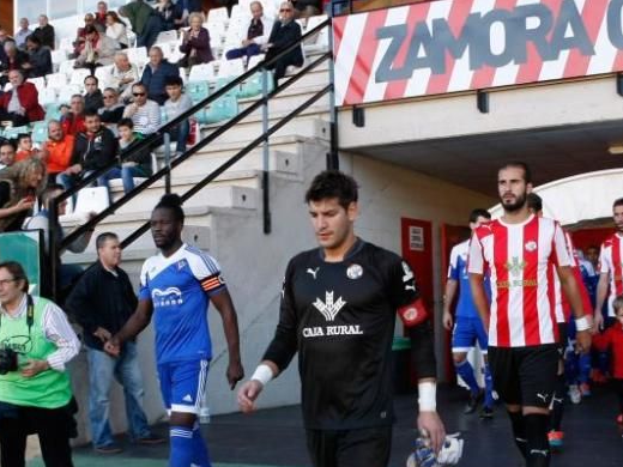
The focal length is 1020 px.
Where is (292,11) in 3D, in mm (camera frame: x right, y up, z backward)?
(-276, 3353, -15595)

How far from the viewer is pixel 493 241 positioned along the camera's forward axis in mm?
5838

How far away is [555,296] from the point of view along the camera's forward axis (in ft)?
18.6

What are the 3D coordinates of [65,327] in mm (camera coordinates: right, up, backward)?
(-1527, -585, -6348)

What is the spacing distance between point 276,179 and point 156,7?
31.7 ft

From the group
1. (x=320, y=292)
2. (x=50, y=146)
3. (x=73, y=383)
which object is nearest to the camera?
(x=320, y=292)

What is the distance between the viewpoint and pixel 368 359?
3945 millimetres

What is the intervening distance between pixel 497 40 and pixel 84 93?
7491mm

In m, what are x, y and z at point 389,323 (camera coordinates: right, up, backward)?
(0.31, -0.36, -4.02)

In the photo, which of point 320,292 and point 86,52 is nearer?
point 320,292

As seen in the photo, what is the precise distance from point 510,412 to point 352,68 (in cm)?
744

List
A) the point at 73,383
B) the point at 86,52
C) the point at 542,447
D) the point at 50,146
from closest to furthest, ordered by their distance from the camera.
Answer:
the point at 542,447 < the point at 73,383 < the point at 50,146 < the point at 86,52

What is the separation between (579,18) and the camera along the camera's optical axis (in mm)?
11345

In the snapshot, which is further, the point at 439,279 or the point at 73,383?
the point at 439,279

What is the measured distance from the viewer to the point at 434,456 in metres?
4.11

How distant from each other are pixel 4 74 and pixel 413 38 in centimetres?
1015

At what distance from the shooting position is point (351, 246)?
4.10m

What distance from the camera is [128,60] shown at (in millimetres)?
17450

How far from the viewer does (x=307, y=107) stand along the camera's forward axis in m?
12.4

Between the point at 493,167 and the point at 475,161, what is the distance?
646mm

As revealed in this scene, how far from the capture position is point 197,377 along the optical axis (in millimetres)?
6026

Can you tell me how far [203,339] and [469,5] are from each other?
7020mm
